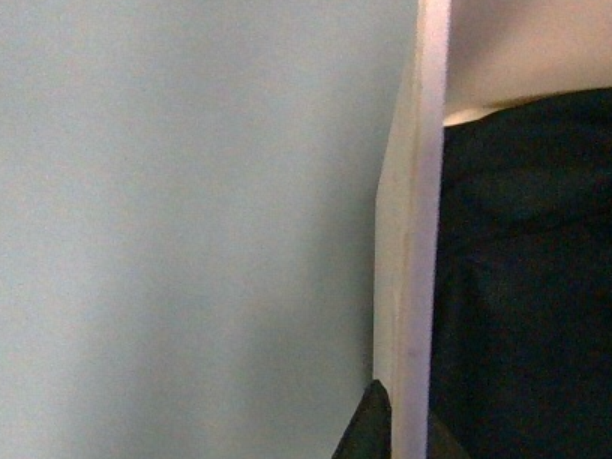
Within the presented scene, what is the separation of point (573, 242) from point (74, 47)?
0.985ft

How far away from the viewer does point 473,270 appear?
0.852 ft

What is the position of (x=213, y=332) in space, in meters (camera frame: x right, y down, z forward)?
(-0.049, 0.055, 0.316)

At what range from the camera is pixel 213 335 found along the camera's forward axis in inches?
12.42

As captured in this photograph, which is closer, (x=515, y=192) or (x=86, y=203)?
(x=515, y=192)

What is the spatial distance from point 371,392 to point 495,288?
0.184m

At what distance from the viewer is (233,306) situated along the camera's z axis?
0.320 meters

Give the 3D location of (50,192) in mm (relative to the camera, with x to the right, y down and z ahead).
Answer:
(-144, -20, 343)

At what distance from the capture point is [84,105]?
1.177ft

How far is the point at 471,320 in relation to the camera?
255 millimetres

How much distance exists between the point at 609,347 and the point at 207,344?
0.195 m

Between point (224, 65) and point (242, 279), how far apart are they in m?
0.130

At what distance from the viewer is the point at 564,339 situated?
0.827 feet

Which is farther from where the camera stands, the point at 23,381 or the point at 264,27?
the point at 264,27

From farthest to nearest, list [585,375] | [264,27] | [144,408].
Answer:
1. [264,27]
2. [144,408]
3. [585,375]

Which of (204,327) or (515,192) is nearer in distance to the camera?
(515,192)

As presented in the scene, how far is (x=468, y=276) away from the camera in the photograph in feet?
0.850

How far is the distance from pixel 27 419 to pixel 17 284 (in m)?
0.073

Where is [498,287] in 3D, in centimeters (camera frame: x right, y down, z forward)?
(8.4, 2.5, 25.7)

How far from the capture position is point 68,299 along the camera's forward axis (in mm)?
324

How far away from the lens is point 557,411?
24.3 centimetres

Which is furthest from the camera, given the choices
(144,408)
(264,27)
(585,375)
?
(264,27)

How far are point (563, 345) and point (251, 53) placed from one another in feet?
0.783
